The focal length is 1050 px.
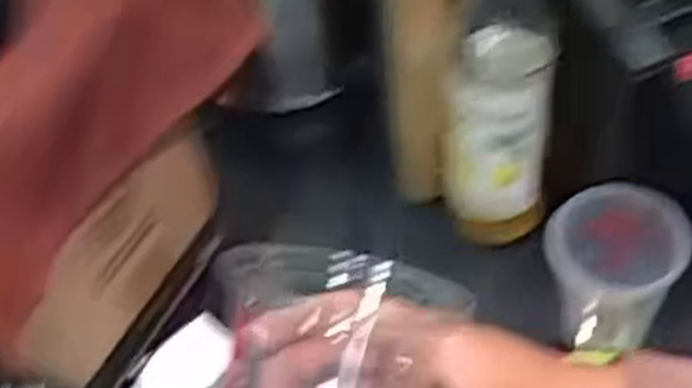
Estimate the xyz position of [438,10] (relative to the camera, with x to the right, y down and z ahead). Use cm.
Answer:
(6.1, -12.2, 69.1)

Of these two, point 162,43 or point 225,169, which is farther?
point 225,169

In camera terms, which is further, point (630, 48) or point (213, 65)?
point (213, 65)

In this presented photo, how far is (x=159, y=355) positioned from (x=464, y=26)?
0.30 m

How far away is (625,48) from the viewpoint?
642mm

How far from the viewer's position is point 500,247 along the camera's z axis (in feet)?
2.59

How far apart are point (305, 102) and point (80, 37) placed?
10.09 inches

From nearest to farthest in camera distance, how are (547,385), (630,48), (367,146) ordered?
(547,385), (630,48), (367,146)

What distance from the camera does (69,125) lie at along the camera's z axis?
624mm

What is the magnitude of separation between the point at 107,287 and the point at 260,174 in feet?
0.65

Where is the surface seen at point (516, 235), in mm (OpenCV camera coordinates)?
(129, 31, 784)

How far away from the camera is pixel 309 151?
0.84 metres

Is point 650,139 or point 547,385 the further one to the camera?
point 650,139

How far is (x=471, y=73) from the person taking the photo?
67.1 cm

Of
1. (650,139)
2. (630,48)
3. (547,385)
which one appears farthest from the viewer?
(650,139)

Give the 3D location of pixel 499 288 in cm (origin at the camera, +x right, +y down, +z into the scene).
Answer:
(11.9, 7.4, 80.5)

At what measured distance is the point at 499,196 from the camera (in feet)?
2.45

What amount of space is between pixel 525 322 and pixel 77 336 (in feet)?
1.09

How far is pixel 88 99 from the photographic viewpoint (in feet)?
2.16

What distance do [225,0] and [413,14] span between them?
121 mm

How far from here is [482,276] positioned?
0.80 meters

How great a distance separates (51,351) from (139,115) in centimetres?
16.6

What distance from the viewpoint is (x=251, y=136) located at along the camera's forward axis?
850 millimetres
